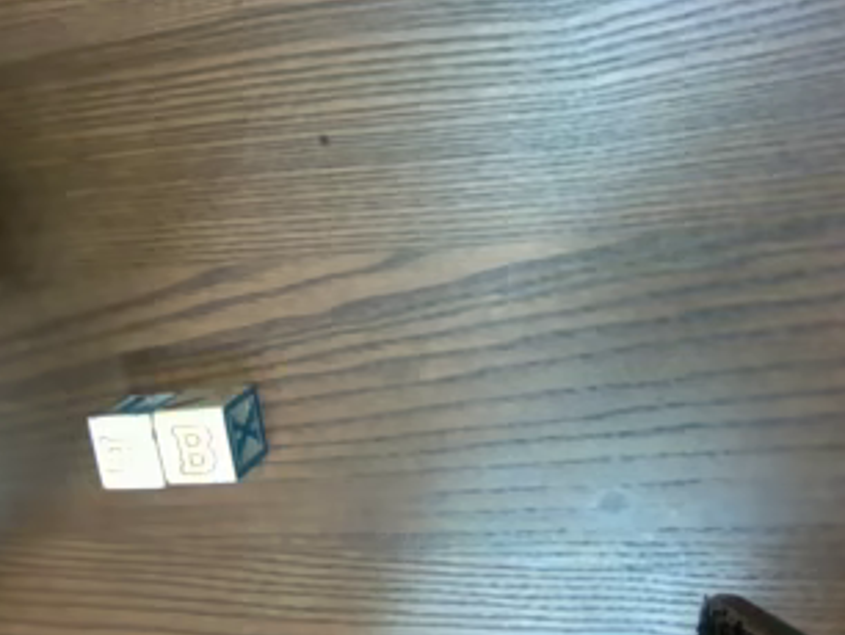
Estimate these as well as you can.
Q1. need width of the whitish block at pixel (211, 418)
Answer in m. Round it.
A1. Probably around 0.04 m.

